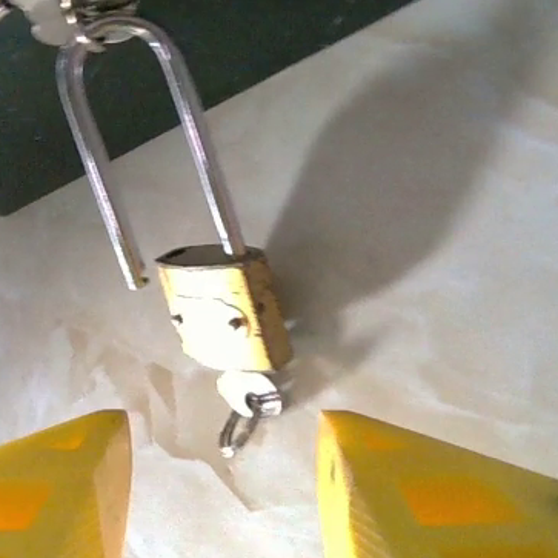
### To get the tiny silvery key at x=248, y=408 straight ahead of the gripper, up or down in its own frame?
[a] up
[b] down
b

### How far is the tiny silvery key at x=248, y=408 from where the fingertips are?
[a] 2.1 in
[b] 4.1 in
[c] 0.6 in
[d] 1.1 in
a

